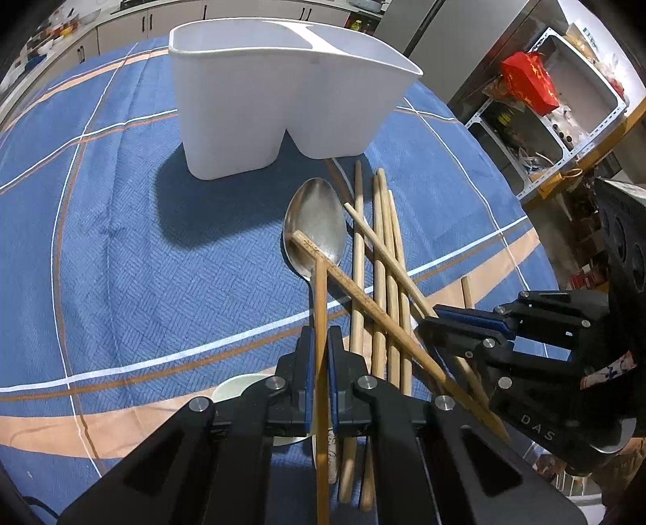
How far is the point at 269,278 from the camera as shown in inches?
5.28

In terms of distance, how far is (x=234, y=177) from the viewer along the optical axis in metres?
0.151

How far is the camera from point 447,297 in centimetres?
16.8

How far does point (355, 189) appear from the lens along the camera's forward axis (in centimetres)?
17.5

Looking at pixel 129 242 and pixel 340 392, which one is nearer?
pixel 340 392

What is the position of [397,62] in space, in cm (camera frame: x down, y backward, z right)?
(-15.1, -12.9, 5.5)

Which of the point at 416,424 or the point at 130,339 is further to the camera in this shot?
the point at 130,339

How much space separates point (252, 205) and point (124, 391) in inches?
5.21

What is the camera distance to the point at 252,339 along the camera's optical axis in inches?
4.70

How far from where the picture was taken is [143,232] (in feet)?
0.388

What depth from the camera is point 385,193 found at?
0.180 m

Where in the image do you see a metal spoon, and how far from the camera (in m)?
(318, 225), 0.140 m

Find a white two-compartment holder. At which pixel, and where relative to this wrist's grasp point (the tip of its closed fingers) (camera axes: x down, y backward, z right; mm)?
[282,93], offset (-125, 28, -20)

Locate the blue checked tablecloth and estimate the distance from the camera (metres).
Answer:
[120,250], 0.110 metres

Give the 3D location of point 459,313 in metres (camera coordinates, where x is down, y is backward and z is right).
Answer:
(0.028, -0.139, 0.088)

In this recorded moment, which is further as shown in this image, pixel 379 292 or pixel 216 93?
pixel 379 292

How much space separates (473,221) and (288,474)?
0.864 ft

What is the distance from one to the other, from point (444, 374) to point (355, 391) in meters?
0.089

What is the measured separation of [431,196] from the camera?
0.679ft

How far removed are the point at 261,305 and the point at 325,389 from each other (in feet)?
0.177

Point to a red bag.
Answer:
(529,81)
